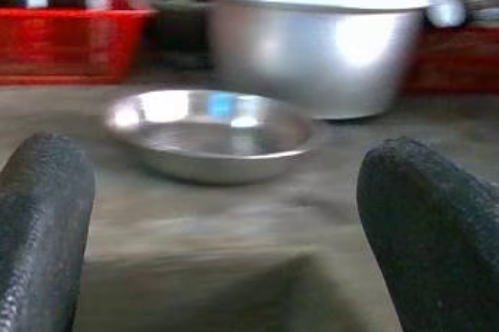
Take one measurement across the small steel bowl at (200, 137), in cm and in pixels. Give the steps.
Actual size ≈ 14.9 cm
Opposite edges: (118, 137), (319, 137)
Apparent size = 319 - 118 = 201 px
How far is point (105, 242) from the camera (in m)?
0.34
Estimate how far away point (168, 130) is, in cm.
49.3
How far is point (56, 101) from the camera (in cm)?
58.3
